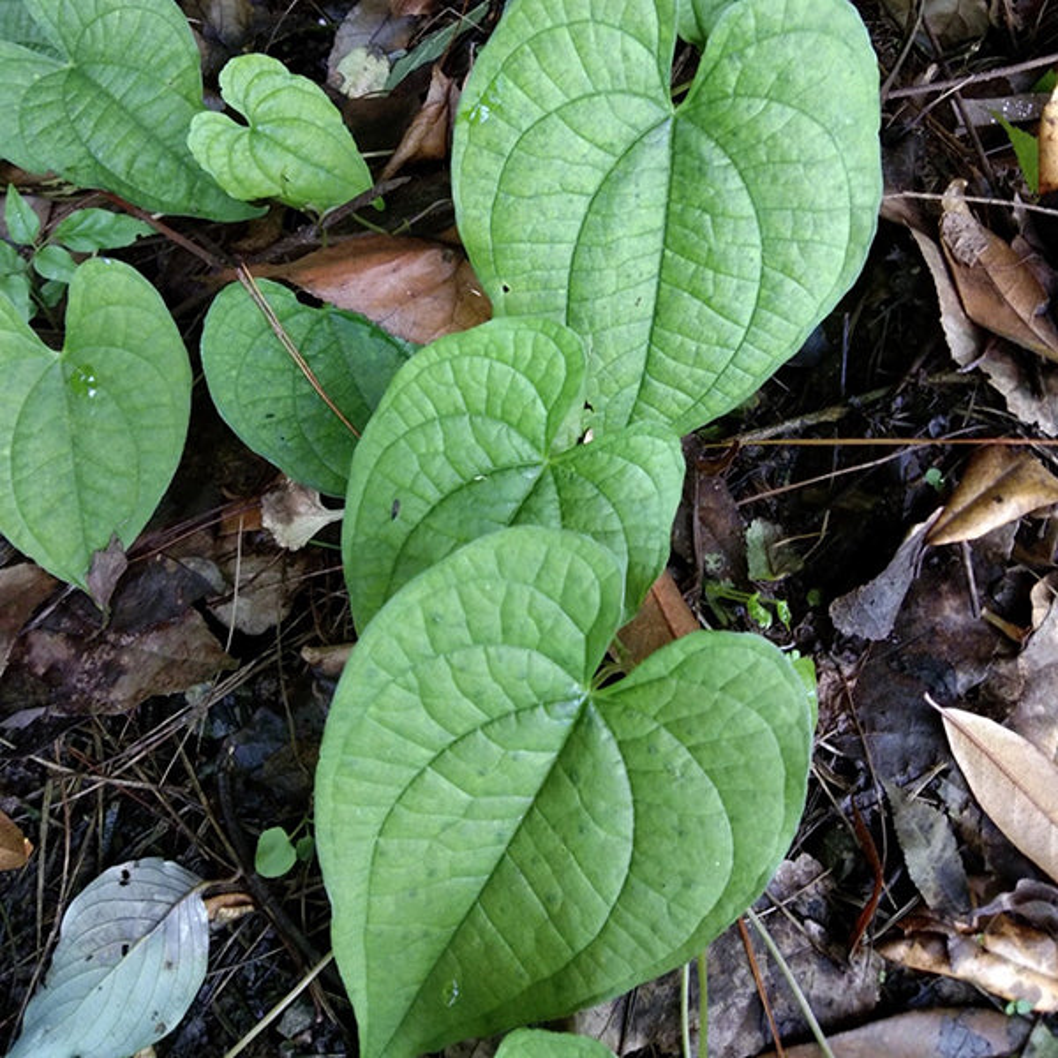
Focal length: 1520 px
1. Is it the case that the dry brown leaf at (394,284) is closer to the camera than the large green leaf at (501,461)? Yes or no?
No
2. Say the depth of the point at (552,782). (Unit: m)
0.332 m
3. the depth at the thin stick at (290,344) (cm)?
39.6 cm
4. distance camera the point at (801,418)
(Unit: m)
0.420 m
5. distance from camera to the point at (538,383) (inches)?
13.7 in
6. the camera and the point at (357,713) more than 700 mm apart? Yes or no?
No
